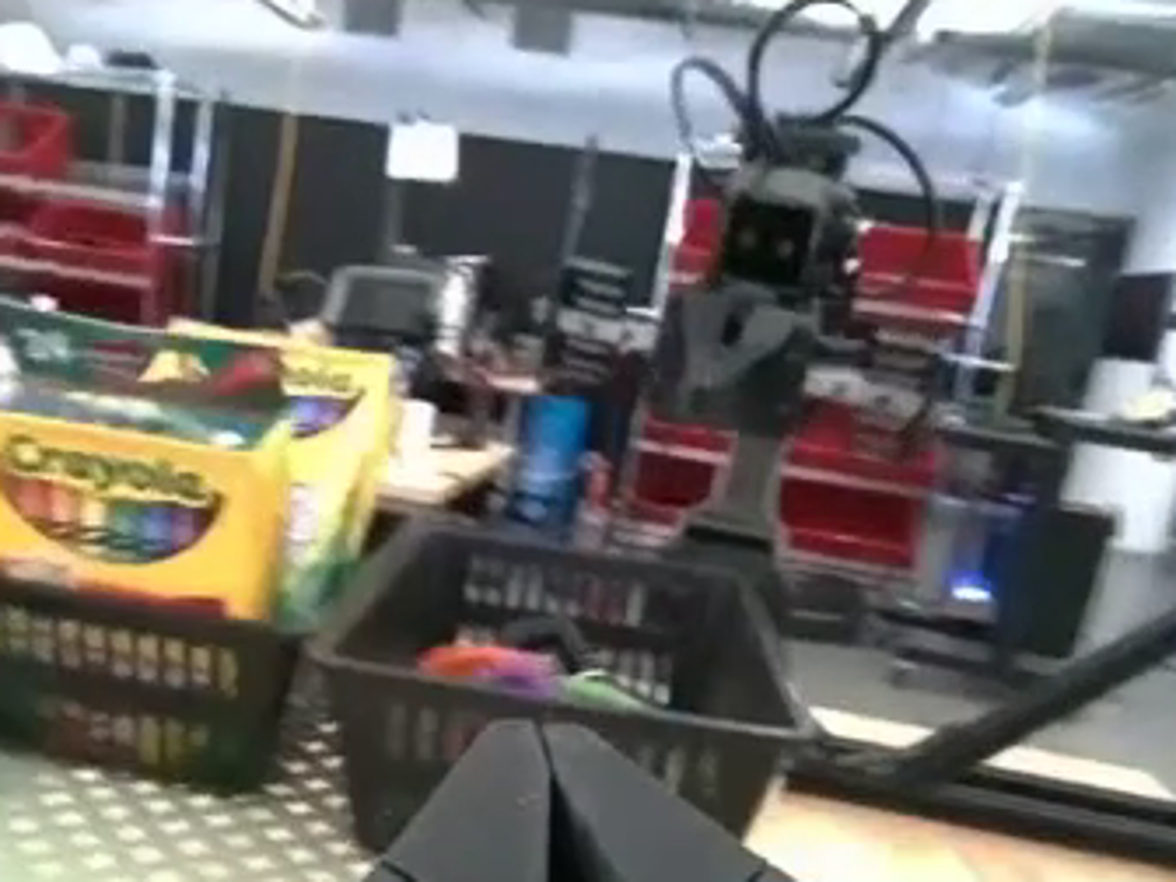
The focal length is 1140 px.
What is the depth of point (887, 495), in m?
3.837
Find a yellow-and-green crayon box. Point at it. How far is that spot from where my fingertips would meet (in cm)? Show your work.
Where the fingertips would meet: at (544, 787), depth ≈ 11.0 cm
Yellow-and-green crayon box: at (106, 509), depth ≈ 26.7 cm
Forward = object depth - fingertip depth = 26.7 - 11.0 = 15.7 cm
Right of the fingertips ≈ -8.8 cm
Down from the fingertips ≈ -3.8 cm
Distance = sqrt(forward^2 + right^2 + down^2) = sqrt(15.7^2 + (-8.8)^2 + (-3.8)^2) = 18.4 cm
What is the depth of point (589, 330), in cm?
56.0
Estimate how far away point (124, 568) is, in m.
0.273
